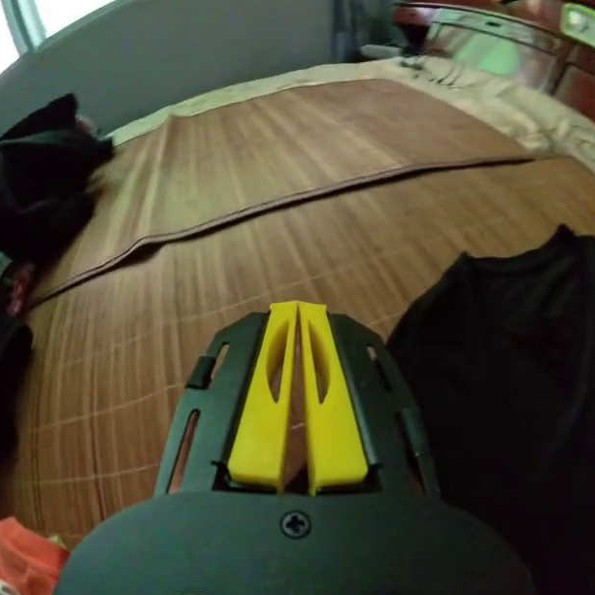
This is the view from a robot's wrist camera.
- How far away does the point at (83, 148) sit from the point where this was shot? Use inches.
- 18.2 inches.
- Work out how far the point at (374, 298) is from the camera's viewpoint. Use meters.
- 0.258 meters.
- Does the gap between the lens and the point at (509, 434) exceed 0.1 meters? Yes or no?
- Yes.
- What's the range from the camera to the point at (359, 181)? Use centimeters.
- 36.5 centimeters.
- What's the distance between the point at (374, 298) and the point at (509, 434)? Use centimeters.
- 17.4 centimeters.
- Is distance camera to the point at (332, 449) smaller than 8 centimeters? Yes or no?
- Yes.
